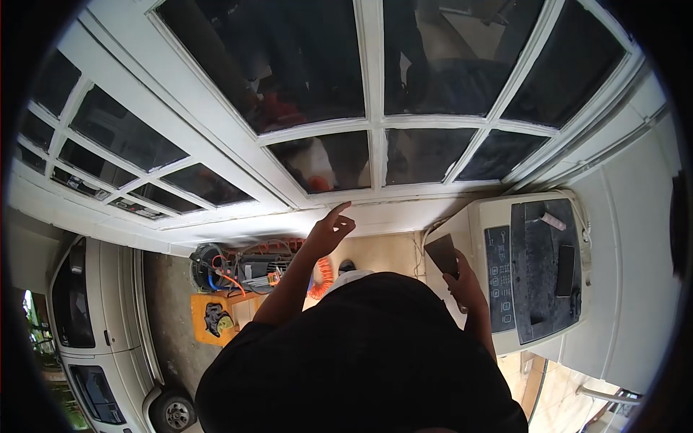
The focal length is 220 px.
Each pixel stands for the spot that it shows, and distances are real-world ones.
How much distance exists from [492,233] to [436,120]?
1.295ft

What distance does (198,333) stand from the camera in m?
0.902

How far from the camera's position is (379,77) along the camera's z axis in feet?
0.817

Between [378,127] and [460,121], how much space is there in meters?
0.157

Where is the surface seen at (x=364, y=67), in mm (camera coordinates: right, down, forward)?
(22, -204, 234)

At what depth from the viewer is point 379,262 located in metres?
1.380

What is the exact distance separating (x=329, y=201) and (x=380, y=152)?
0.328 metres

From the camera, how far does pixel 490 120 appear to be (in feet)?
1.056

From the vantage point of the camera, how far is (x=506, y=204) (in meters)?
0.541

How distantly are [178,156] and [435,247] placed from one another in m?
0.634

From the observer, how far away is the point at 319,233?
47.9 cm

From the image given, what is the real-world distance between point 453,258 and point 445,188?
296 mm

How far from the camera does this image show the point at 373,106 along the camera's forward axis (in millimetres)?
312

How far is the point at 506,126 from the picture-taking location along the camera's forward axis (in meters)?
0.331

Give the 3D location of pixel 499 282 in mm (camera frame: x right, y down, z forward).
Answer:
(438, 165, 517)

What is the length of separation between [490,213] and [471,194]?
0.169 metres

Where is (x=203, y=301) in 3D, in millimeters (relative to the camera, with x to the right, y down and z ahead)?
(-750, 394, 933)

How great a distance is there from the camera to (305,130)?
0.366 meters
